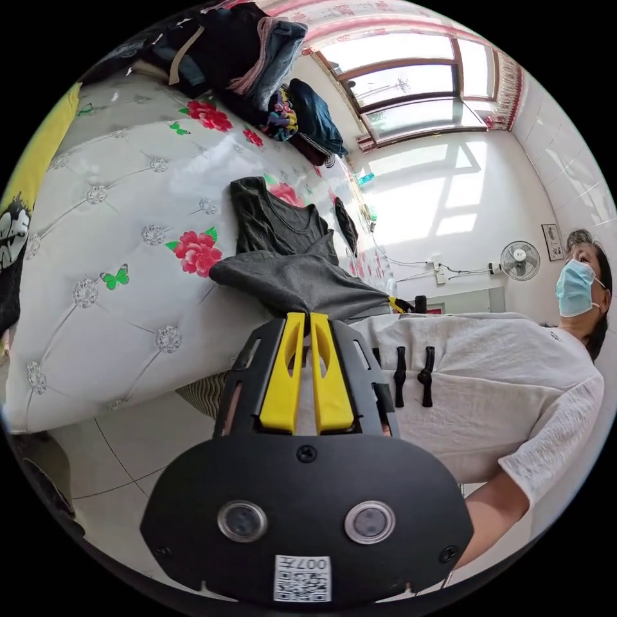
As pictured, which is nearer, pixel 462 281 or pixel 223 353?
pixel 223 353

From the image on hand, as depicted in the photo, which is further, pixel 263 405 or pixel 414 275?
pixel 414 275

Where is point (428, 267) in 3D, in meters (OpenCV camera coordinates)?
(1.371, -0.535, 1.808)

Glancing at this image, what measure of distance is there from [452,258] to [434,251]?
0.230 m

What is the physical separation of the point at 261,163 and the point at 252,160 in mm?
40

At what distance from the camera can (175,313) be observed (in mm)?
203

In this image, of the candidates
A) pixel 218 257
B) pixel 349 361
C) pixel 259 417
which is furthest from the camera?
pixel 218 257

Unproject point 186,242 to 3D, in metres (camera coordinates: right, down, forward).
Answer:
(-0.193, -0.110, 0.230)

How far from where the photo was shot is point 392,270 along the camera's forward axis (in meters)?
2.058

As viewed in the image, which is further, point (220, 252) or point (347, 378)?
point (220, 252)

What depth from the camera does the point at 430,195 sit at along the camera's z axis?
158.3cm

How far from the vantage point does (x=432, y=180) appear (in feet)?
4.982

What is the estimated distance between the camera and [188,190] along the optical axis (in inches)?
9.01

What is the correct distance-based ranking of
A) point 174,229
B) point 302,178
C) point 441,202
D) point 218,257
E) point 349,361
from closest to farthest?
point 349,361 < point 174,229 < point 218,257 < point 302,178 < point 441,202

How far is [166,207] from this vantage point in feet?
0.647

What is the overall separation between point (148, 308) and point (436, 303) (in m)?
2.371

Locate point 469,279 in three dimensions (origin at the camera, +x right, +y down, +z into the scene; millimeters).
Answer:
(1819, -393, 1570)

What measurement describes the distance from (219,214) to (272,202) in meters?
0.181

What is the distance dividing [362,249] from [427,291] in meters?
1.168

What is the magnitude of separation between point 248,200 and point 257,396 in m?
0.387

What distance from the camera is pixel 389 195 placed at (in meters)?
1.845

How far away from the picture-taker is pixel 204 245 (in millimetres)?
257

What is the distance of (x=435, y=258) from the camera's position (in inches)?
68.47
